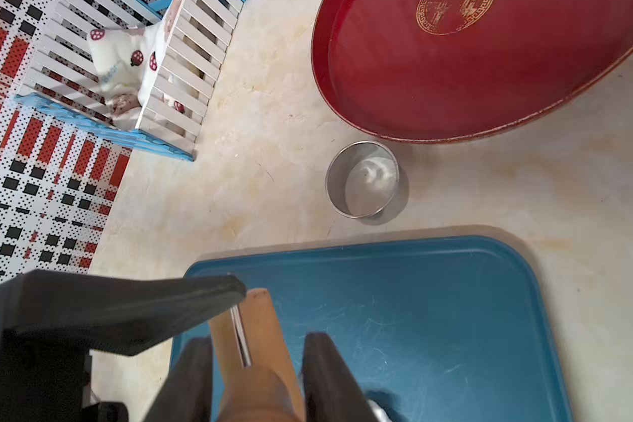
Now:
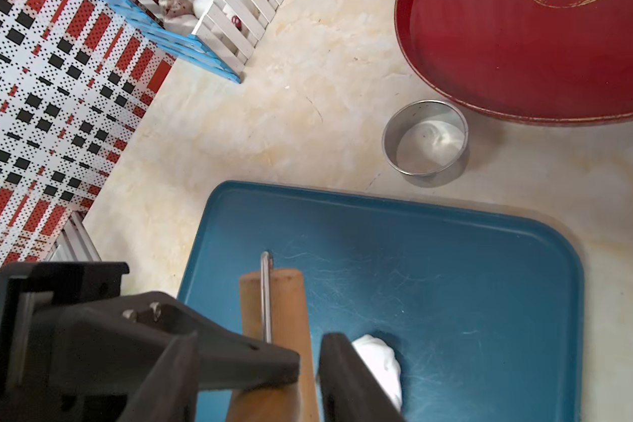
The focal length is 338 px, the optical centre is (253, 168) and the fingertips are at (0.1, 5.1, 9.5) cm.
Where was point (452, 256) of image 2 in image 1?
[417, 290]
